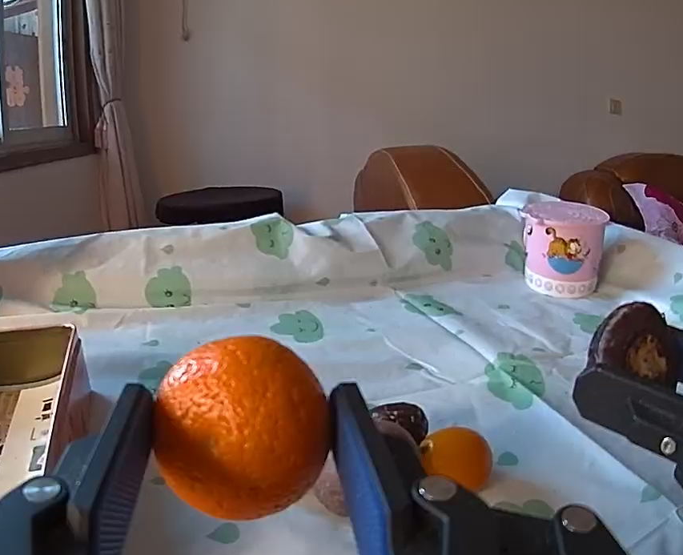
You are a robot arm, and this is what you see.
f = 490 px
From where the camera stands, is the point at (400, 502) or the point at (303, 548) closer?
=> the point at (400, 502)
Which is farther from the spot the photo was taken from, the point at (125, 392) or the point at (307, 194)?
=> That's the point at (307, 194).
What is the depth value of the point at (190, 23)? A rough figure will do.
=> 8 feet, roughly.
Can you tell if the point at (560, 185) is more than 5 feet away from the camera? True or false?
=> true
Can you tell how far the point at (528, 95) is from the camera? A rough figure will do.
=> I'd estimate 8 feet.
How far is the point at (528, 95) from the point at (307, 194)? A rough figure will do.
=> The distance is about 5 feet.
